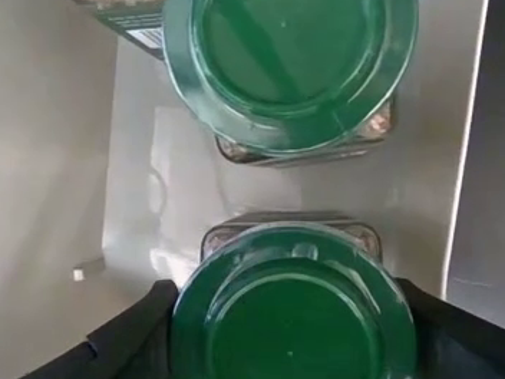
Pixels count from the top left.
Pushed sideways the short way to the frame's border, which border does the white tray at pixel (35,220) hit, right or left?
Left
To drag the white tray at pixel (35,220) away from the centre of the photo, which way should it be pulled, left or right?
Left
